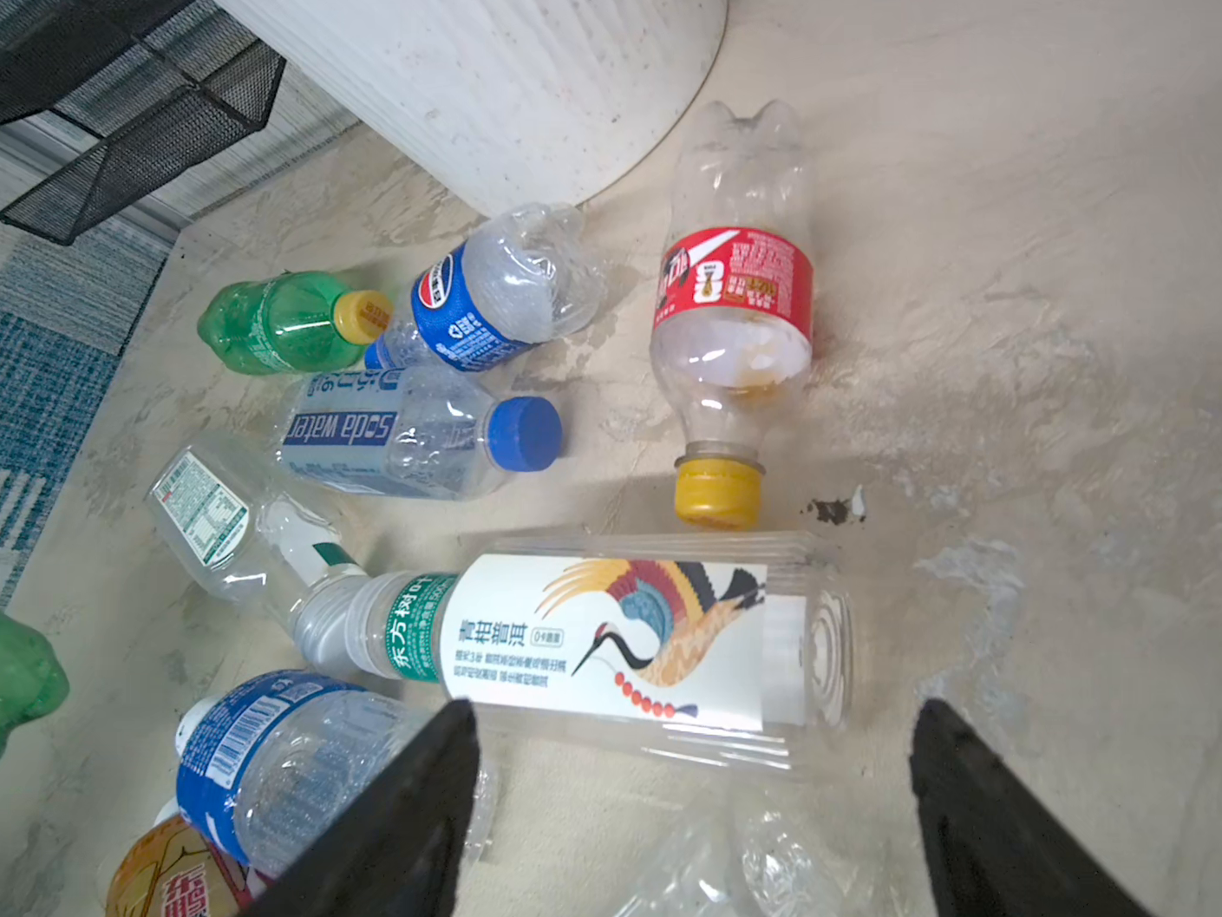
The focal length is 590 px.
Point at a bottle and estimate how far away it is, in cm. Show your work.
Position in the image: (736, 273)
Endpoints: (655, 312), (810, 316)
Span in the image = √((810 − 655)² + (316 − 312)²) = 155 px
Actual span ≈ 5.5 cm
Depth = focal length × actual span ÷ span in the image = 590 × 5.5 ÷ 155 = 20.9 cm
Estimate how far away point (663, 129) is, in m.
0.33
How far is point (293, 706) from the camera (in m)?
0.23
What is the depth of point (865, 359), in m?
0.23
